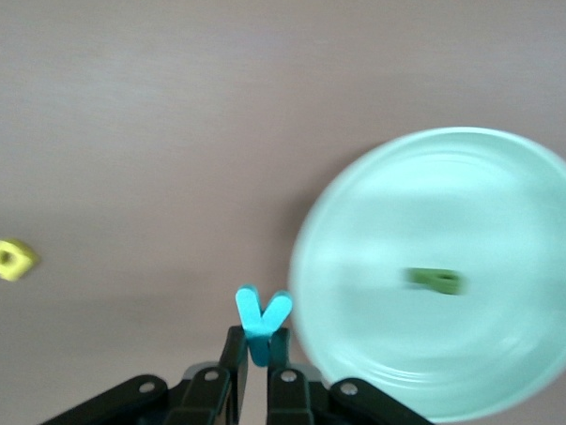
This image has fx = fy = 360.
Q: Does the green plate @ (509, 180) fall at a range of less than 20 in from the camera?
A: yes
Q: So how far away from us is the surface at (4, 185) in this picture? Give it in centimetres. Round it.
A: approx. 24 cm
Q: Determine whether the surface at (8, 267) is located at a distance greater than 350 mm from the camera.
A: no
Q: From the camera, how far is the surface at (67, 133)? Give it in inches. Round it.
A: approx. 9 in
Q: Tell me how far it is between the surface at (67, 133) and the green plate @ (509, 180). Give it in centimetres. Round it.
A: approx. 29 cm
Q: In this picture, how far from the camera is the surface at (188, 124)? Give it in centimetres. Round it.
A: approx. 24 cm
